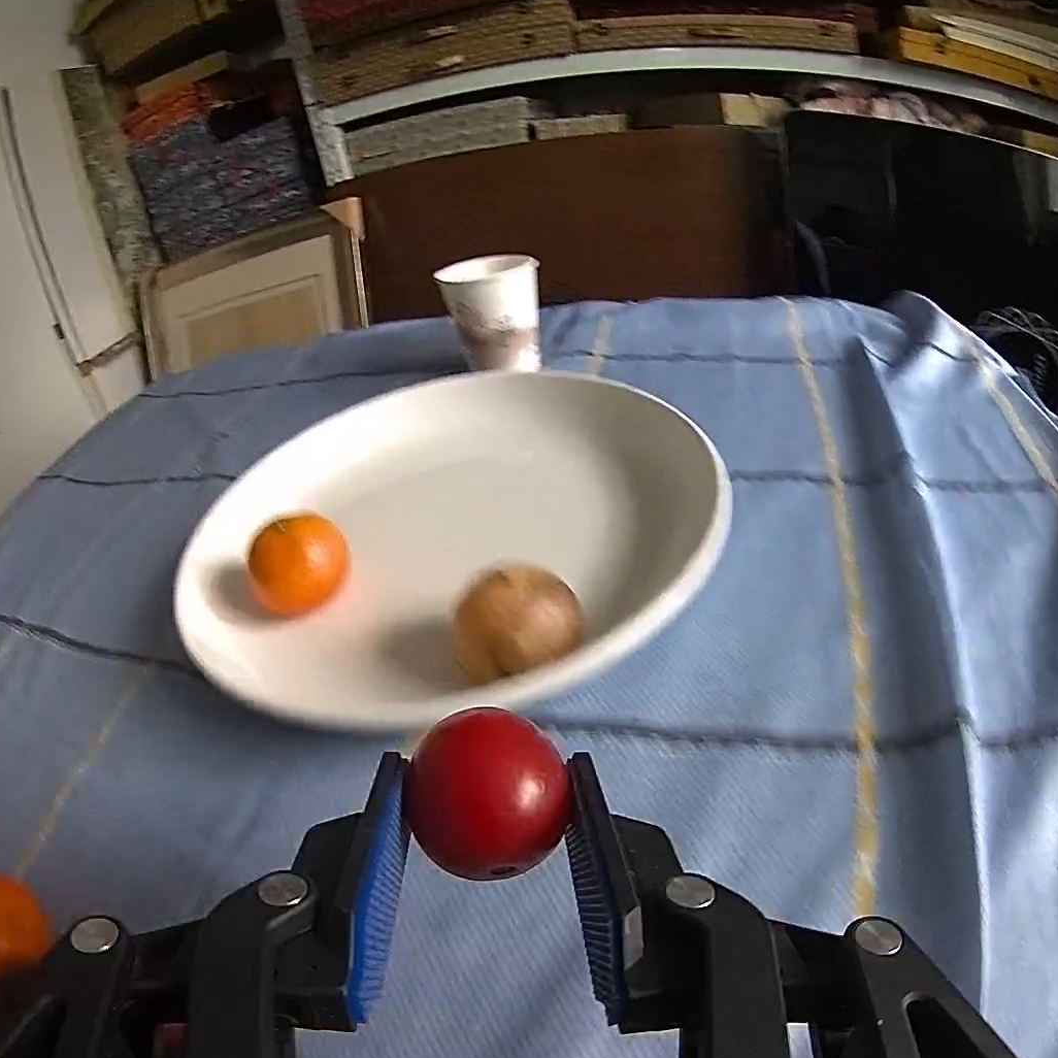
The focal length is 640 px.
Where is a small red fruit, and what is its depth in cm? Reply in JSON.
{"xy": [487, 790], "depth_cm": 10.6}
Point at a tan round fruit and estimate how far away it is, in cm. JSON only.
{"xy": [516, 622], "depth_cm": 20.7}
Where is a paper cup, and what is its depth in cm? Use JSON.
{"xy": [487, 292], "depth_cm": 40.2}
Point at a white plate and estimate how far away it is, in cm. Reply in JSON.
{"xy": [447, 477], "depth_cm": 34.7}
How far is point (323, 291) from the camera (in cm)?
121.4
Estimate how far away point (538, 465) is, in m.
0.337
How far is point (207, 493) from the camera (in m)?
0.413
